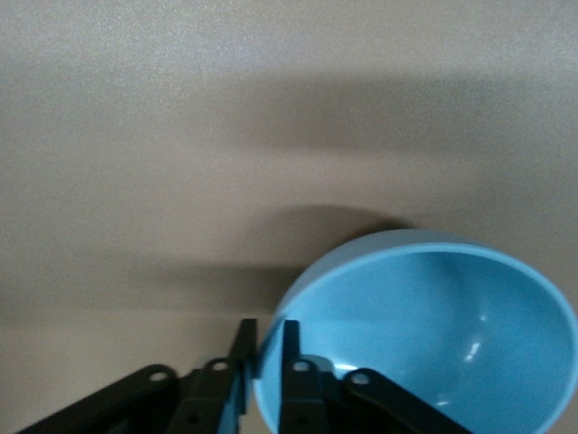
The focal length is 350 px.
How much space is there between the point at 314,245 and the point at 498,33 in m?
0.127

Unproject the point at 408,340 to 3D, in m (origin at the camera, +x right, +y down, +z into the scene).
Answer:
(0.064, 0.065, 0.191)

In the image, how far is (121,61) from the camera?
15.3cm

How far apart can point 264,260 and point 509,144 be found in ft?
0.443

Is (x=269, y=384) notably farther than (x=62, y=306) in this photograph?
No

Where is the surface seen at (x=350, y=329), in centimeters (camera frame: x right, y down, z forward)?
(3.2, 5.9, 19.1)

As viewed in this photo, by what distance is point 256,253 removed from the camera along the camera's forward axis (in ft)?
0.619

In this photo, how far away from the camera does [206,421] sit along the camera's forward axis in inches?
3.36

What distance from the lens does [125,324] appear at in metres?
0.207

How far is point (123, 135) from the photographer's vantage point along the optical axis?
6.50 inches

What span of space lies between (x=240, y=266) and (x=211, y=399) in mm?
100

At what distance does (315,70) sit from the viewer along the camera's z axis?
0.506 feet

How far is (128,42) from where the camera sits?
0.150 meters

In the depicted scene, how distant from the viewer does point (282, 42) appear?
0.493ft

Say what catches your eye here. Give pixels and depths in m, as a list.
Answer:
- bowl (433, 326): 0.186 m

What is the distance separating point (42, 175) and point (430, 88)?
0.191 meters

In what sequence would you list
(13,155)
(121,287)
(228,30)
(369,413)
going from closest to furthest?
(369,413)
(228,30)
(13,155)
(121,287)

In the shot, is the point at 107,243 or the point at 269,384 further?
the point at 107,243
